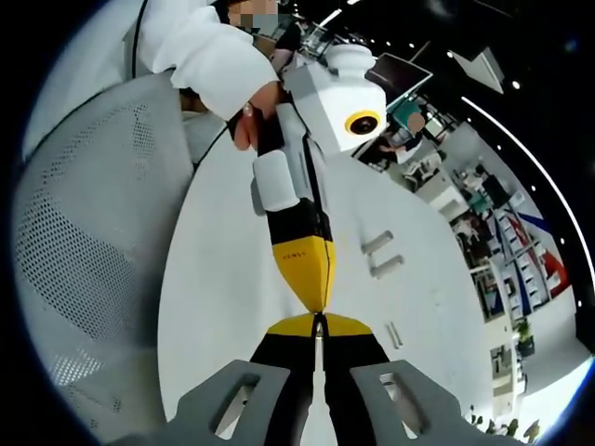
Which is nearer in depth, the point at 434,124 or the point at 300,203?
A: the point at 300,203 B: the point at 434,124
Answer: A
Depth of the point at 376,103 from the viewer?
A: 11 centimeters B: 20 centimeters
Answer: A
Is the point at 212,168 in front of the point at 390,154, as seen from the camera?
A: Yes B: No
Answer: A
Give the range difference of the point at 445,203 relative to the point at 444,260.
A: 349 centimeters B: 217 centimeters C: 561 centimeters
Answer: B
